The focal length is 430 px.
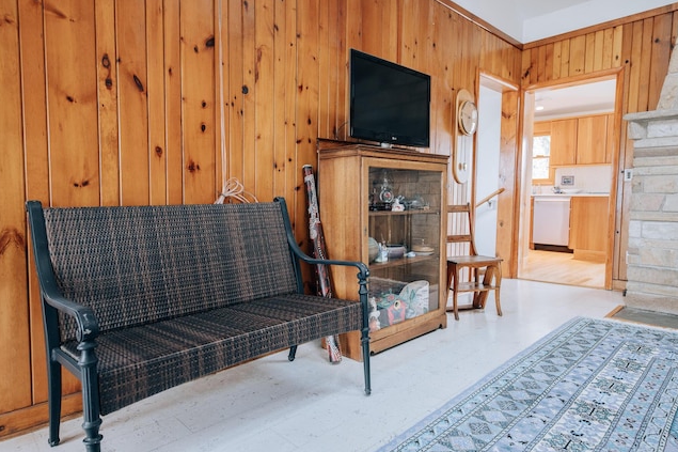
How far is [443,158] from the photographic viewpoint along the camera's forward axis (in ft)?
9.67

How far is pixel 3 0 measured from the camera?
5.35 ft

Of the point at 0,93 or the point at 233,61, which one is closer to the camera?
the point at 0,93

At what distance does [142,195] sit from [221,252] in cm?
46

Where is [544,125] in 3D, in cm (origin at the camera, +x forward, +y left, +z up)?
(805, -383, 187)

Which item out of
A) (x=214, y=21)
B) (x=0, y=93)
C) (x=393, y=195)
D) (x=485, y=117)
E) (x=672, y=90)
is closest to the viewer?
(x=0, y=93)

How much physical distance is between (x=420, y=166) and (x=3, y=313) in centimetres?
226

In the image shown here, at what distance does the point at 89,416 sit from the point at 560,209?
7324 millimetres

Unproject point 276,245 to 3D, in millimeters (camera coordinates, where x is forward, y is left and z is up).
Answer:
(2322, 340, -104)

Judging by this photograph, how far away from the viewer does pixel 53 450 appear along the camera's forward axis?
1593mm

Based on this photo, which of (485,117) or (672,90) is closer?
(672,90)

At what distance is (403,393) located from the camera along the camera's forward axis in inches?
80.1

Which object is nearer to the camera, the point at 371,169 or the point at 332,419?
the point at 332,419

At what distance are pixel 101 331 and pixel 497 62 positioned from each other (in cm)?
433

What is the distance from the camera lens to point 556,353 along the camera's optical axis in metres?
2.52

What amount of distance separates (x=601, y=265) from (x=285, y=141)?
5.31 m

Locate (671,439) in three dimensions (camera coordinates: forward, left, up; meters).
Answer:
(1.63, -1.26, -0.81)

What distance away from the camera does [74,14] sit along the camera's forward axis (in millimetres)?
1801

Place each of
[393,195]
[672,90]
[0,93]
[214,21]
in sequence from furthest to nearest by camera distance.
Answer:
[672,90] → [393,195] → [214,21] → [0,93]

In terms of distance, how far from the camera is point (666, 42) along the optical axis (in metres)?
3.95

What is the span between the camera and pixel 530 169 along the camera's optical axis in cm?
530

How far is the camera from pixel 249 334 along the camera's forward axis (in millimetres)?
1607

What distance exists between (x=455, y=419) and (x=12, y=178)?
2.02 meters
